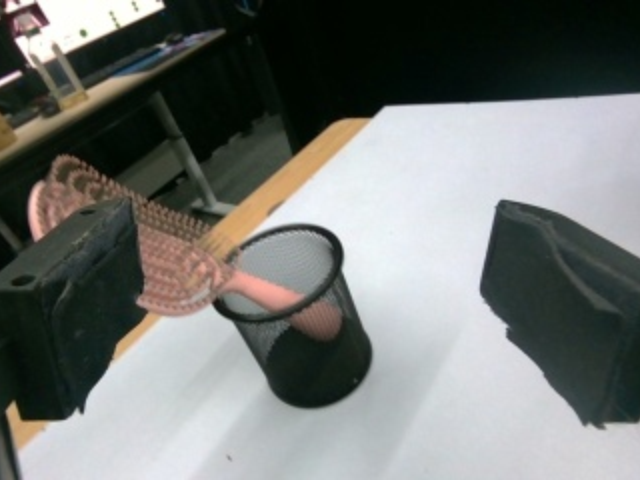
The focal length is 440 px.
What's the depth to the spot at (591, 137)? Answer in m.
0.460

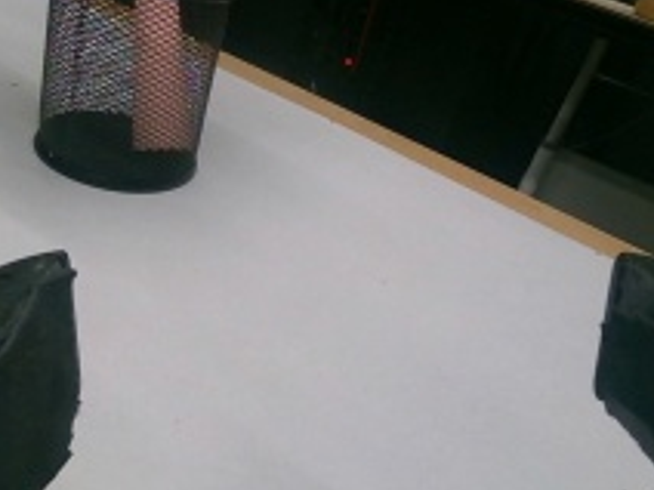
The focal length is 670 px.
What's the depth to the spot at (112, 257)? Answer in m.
0.269

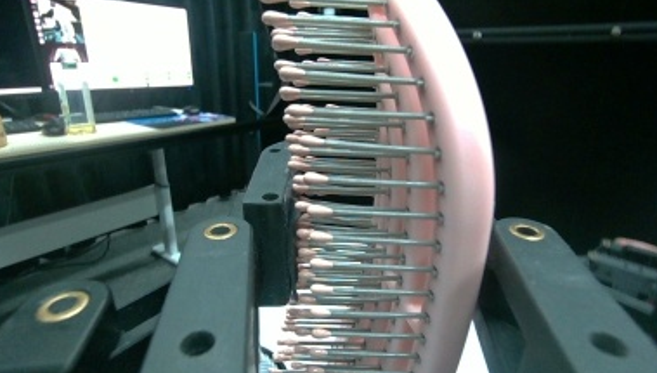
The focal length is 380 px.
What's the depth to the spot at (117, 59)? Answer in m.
1.519

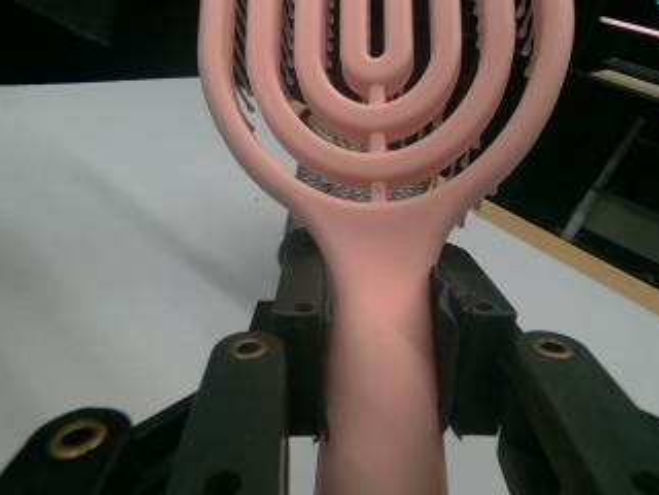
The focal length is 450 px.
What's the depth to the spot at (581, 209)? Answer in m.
1.525

